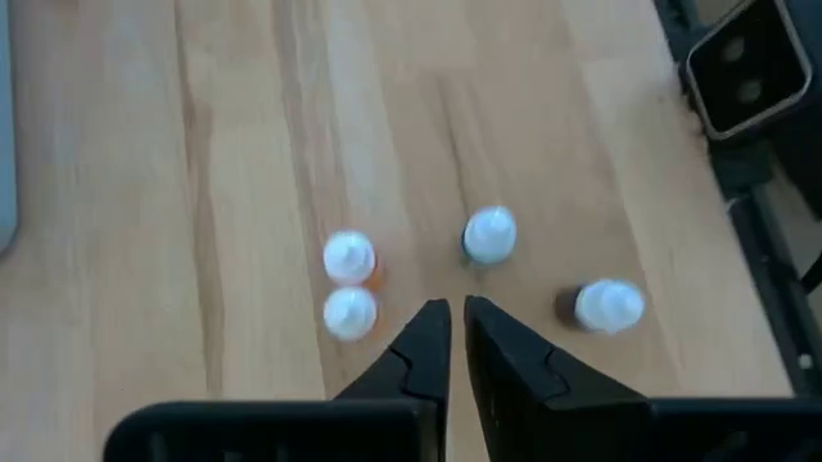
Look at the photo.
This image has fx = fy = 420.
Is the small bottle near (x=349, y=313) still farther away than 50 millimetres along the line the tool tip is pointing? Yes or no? no
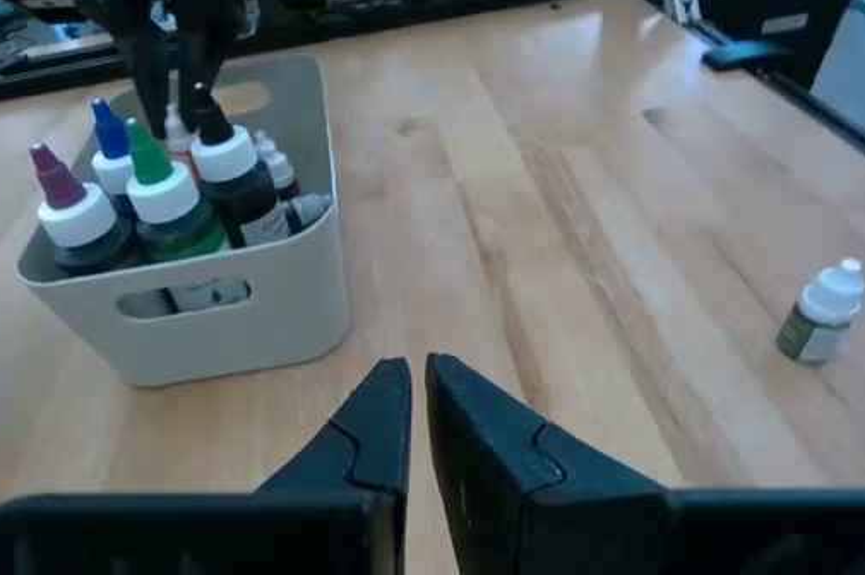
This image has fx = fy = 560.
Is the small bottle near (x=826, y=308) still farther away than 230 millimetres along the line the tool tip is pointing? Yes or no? no
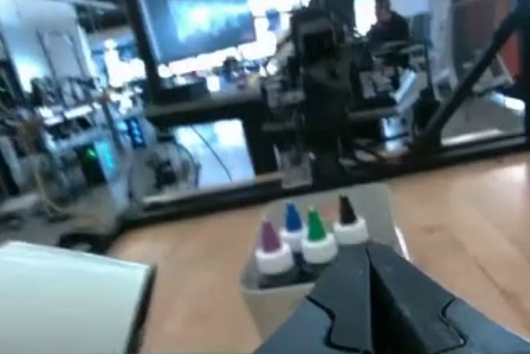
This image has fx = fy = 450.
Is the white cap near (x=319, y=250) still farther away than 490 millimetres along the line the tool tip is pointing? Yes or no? no
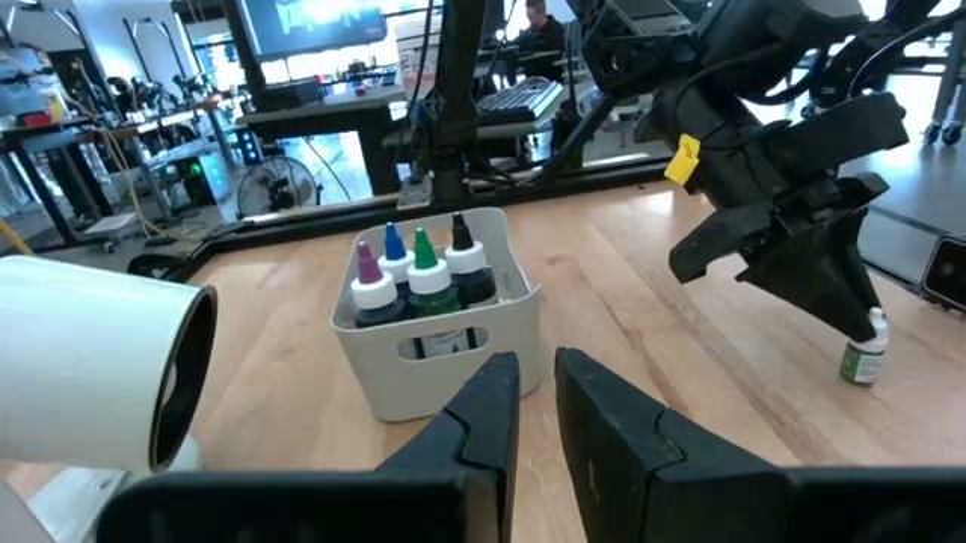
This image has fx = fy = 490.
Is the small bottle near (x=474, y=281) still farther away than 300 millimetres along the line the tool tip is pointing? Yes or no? no
